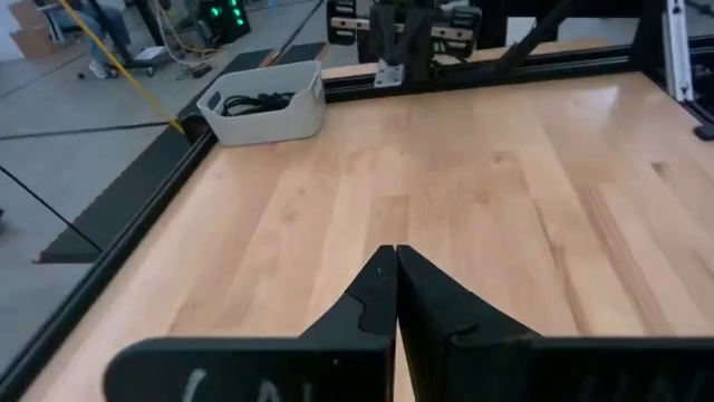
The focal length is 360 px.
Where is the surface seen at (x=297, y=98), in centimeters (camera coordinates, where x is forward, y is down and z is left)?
(55.3, -16.2, 9.6)

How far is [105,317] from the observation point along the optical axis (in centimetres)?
37.7

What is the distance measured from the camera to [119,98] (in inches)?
135.40

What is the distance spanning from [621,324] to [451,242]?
0.157 metres

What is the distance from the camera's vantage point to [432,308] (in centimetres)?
6.8

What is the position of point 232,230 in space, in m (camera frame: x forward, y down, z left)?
(0.453, 0.033, 0.159)

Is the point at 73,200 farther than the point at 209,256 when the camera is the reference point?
Yes

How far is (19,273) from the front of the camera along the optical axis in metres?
1.688

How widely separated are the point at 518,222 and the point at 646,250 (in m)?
0.113

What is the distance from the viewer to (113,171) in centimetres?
236.6

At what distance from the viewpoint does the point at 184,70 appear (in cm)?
376.8

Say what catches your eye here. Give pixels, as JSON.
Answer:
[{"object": "black cords", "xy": [254, 104]}]

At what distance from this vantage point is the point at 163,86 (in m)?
3.514

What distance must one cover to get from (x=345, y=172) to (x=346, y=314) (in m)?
0.448

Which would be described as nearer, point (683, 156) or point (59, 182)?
point (683, 156)

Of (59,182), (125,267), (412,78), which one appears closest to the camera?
(125,267)

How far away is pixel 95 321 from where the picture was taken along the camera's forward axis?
0.376 metres

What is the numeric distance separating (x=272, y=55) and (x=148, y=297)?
3.681m
